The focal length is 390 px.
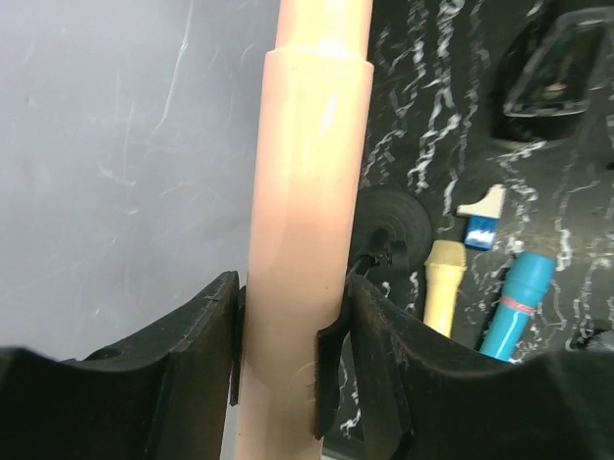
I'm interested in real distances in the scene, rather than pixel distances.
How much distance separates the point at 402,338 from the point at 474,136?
1.669ft

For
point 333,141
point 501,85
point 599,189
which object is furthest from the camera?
point 501,85

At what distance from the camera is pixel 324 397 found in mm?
134

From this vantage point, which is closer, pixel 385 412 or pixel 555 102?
pixel 385 412

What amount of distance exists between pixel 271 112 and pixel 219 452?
104 millimetres

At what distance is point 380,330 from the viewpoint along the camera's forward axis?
91mm

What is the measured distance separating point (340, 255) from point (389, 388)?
0.056 meters

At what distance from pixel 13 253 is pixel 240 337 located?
0.471 ft

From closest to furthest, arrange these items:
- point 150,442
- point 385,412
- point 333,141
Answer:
point 150,442 < point 385,412 < point 333,141

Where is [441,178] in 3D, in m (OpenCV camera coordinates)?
(0.185, -0.072, 0.533)

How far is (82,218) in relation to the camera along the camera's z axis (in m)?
0.231

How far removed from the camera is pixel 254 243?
13.0 cm

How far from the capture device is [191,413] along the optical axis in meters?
0.080

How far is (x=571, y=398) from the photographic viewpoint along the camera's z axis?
0.110ft

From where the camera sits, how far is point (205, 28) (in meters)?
0.315

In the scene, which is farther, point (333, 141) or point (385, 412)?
point (333, 141)

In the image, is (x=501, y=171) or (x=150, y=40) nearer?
(x=150, y=40)

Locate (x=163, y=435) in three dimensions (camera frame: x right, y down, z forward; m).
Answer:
(-0.025, 0.035, 0.065)

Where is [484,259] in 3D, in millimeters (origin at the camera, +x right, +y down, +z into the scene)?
(233, 39, 506)

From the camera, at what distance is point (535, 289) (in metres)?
0.449

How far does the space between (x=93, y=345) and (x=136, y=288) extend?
0.048 meters

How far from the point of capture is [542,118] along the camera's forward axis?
49.6cm

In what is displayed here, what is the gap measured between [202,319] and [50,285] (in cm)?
17.4
